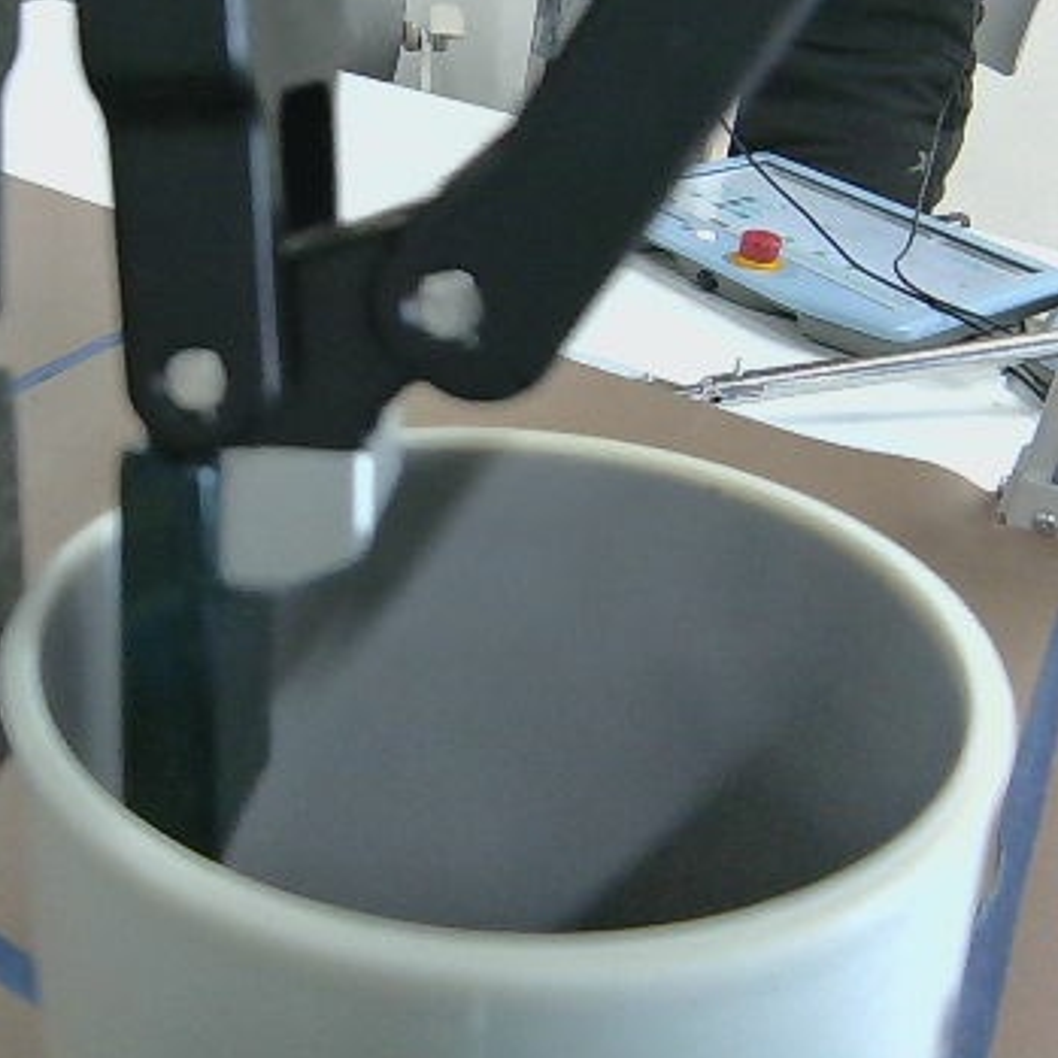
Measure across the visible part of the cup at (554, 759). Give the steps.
Actual span ~ 7.7 cm
Endpoints: (16, 759), (1011, 759)
Span in pixels = 1011 - 16 = 995 px
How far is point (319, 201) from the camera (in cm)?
11.7
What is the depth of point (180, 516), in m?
0.113
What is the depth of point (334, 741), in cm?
15.6
